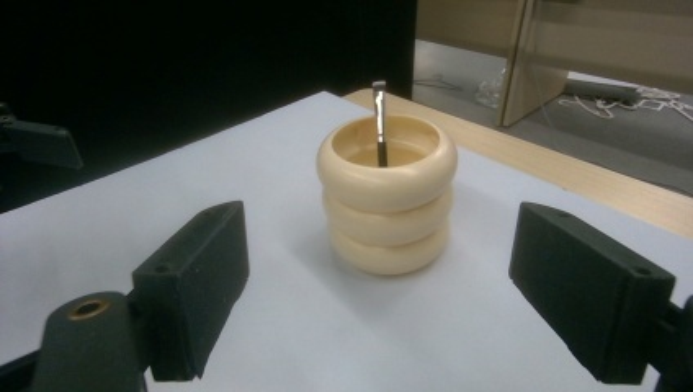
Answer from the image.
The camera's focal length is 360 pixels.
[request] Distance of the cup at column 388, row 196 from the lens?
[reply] Approx. 23.0 centimetres.
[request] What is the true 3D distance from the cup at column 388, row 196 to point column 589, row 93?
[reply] Approx. 233.0 centimetres.
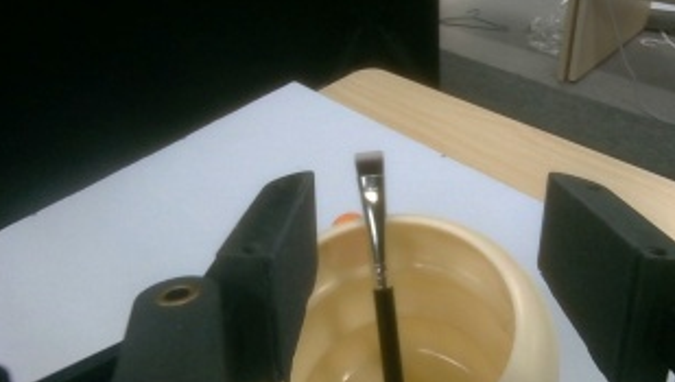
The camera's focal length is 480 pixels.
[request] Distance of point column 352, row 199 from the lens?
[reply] Approx. 33.7 centimetres.
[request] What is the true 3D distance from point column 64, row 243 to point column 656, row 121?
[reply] Approx. 162.1 centimetres.
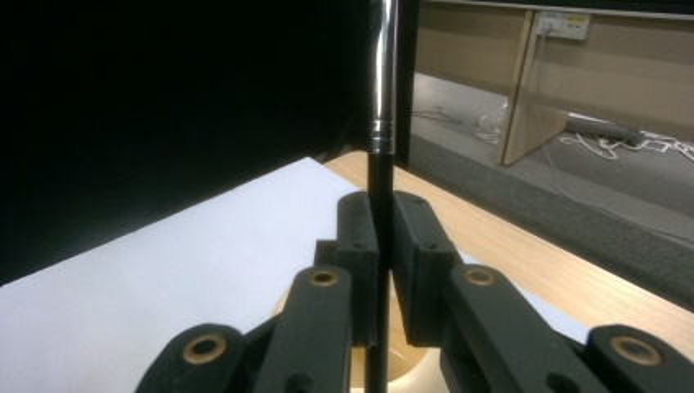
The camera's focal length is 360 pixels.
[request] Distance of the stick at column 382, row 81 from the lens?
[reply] Approx. 8.2 centimetres.
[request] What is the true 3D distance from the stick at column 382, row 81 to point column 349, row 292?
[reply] Approx. 4.8 centimetres.
